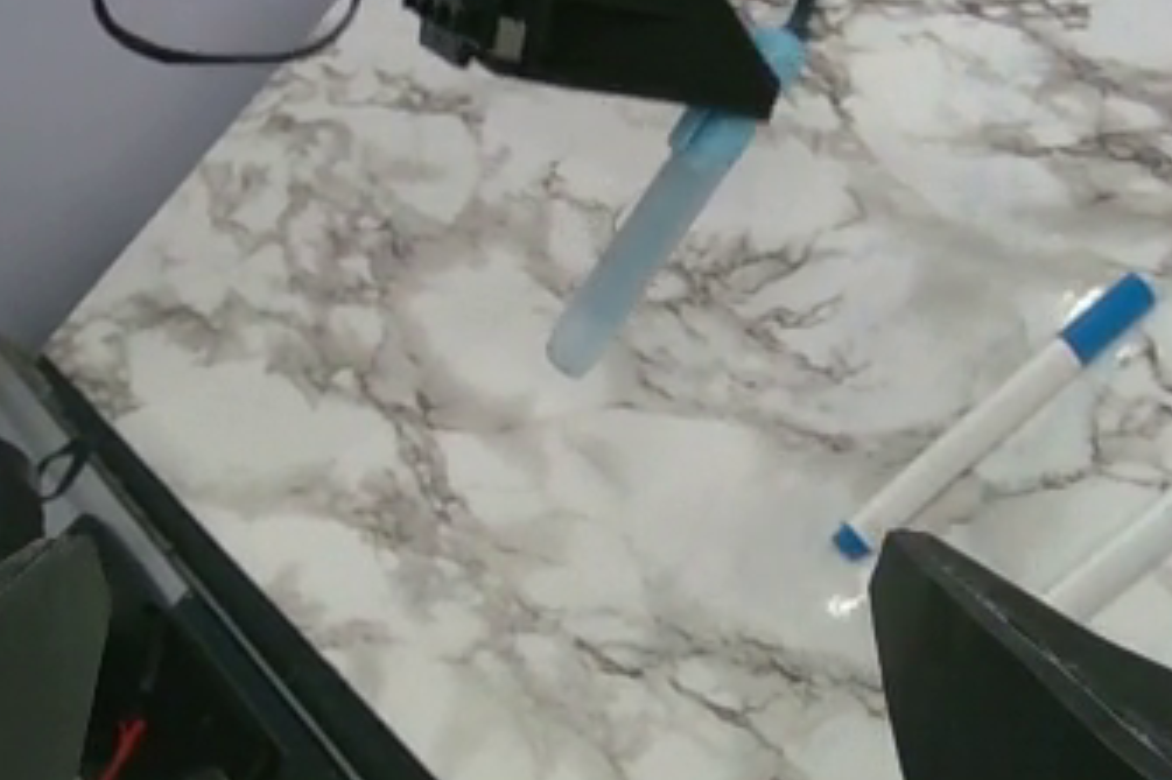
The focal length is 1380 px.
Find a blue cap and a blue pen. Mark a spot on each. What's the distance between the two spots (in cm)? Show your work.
Blue cap: at (1128, 299), depth: about 41.6 cm
Blue pen: at (708, 138), depth: about 39.1 cm
Difference in the image plane: about 13.8 cm
Depth difference = 41.6 - 39.1 = 2.5 cm
Straight-line distance = sqrt(difference in the image plane^2 + depth difference^2) = sqrt(13.8^2 + 2.5^2) = 14.0 cm
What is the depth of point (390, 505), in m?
0.55
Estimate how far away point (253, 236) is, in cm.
70.3
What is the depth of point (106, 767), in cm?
54.2
